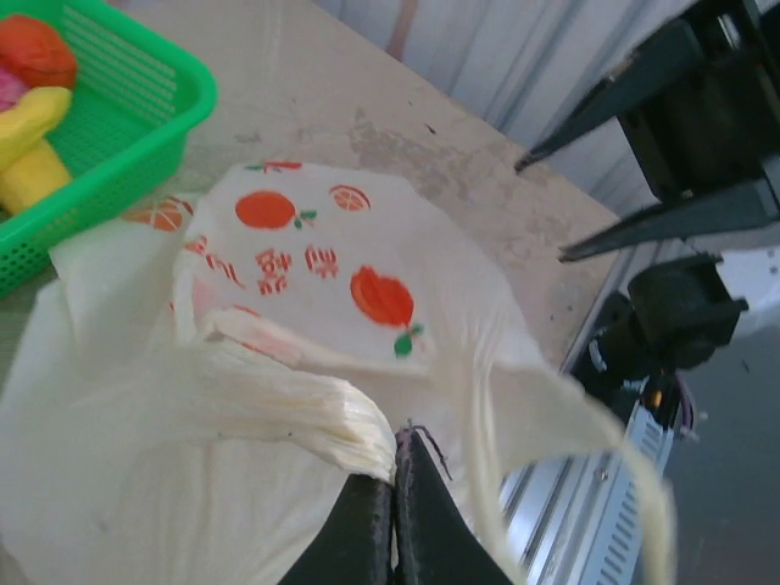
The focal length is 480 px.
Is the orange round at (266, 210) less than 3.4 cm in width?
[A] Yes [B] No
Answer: [B] No
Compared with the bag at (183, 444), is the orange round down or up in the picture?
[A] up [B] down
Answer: [A] up
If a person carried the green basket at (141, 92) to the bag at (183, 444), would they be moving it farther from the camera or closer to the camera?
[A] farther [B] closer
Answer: [B] closer
